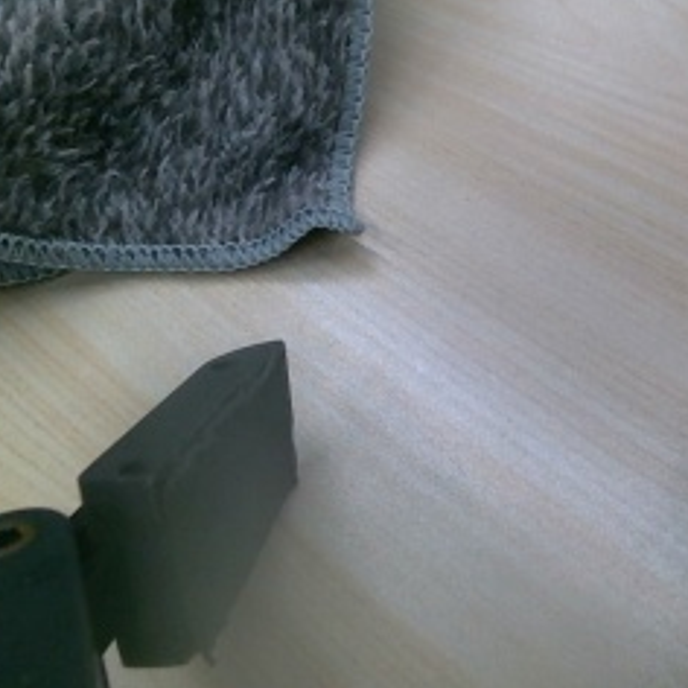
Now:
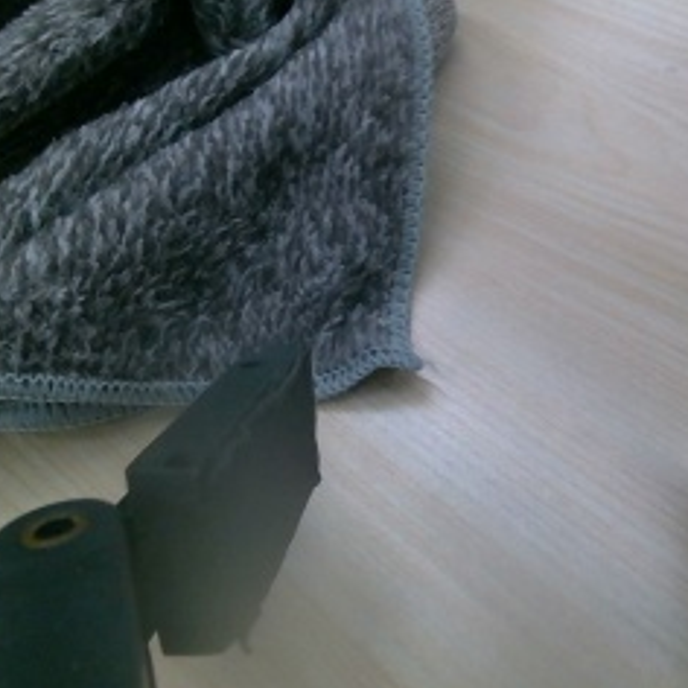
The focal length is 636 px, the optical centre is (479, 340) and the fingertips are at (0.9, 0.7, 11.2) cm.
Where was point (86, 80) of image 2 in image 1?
out of view
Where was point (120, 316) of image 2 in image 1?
[8, 157]
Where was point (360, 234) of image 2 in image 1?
[295, 84]
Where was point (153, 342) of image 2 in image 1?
[51, 194]
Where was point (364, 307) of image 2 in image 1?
[301, 170]
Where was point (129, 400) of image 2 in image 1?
[23, 259]
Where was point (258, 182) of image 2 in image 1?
[174, 14]
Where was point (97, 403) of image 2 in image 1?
out of view
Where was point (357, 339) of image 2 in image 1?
[291, 201]
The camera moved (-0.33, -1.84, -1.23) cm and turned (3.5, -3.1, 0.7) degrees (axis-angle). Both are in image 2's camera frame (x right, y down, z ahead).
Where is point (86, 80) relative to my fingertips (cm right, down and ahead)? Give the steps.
Same point in image 1: out of view, so can't triangulate
Estimated depth ≈ 15.0 cm
Right of the camera = (x − centre x) × depth / focal length = (86 − 479) × 15.0 / 636 = -9.3 cm
Down from the camera = (y − centre y) × depth / focal length = (80 − 340) × 15.0 / 636 = -6.1 cm
From the fingertips = (right, down, depth) − fingertips = (-9.3, -6.1, 15.0) − (0.9, 0.7, 11.2) = (-10.2, -6.8, 3.8) cm
If I closed now, would that point be between the fingertips? no
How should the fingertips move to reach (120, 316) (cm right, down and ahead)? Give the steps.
Same point in image 1: (8, 157)
Lens distortion: small
With the camera's turn undone = (8, 157) rotated by (-3.5, 3.1, -0.7) degrees = (64, 210)
Shift in y = 210 − 316 = -106 px
Pixels from centre = 210 − 340 = -130 px
Depth = (focal length × move down − pixels from centre × move ahead) / shift = (636 × (-1.84) − (-130) × (-1.23)) / (-106) = (-1170.24 − 159.9) / (-106) = -1330.14 / (-106) = 12.5 cm
Right of the camera = (x − centre x) × depth / focal length = (120 − 479) × 12.5 / 636 = -7.1 cm
Down from the camera = (y − centre y) × depth / focal length = (316 − 340) × 12.5 / 636 = -0.5 cm
From the fingertips = (right, down, depth) − fingertips = (-7.1, -0.5, 12.5) − (0.9, 0.7, 11.2) = (-8.0, -1.2, 1.3) cm
If I closed now, would that point be between the fingertips? no
